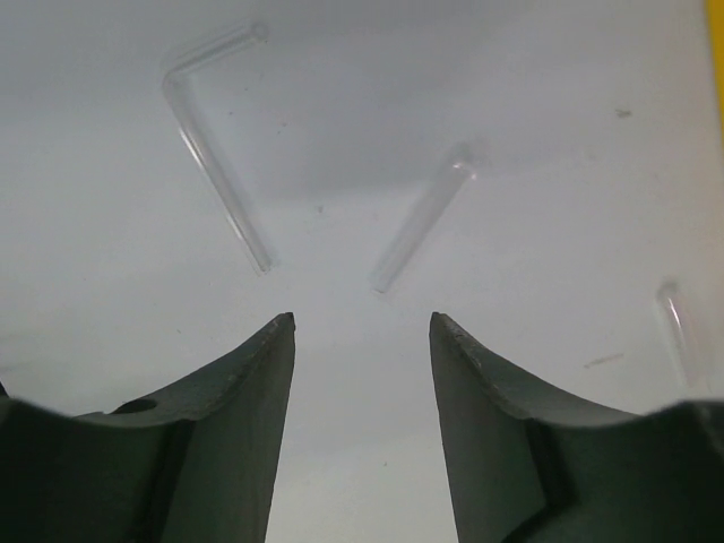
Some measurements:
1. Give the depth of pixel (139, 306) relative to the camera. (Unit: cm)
About 21 cm from the camera.
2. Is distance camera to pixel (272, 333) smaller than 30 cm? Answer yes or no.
Yes.
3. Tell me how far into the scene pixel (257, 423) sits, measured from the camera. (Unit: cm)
10 cm.
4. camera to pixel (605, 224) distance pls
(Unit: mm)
Its depth is about 232 mm.
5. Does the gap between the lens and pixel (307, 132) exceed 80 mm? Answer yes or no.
Yes.
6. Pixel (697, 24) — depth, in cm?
Around 21 cm.
